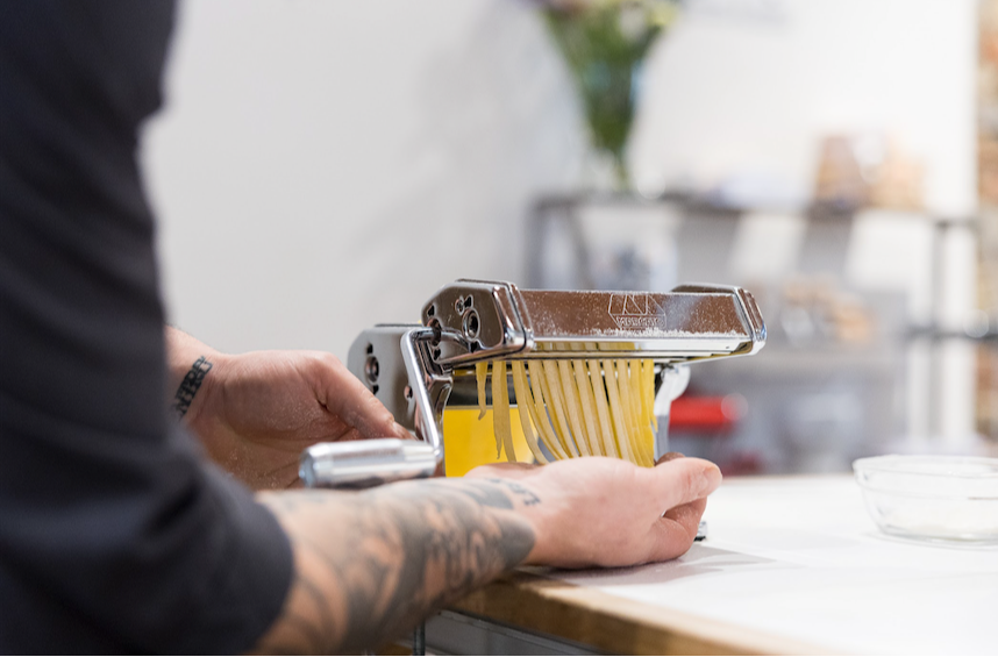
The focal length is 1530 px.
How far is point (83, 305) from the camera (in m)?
0.646
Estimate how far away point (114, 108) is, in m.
0.645
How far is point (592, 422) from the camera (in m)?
0.925
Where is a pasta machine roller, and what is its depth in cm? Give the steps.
Pixel: (520, 336)
Edge pixels: (304, 455), (750, 294)
Span in pixels = √((750 - 304)² + (455 - 294)²) = 474 px
Physical span ≈ 28.0 cm
Depth = focal length × physical span / span in pixels = 1530 × 28.0 / 474 = 90.4 cm
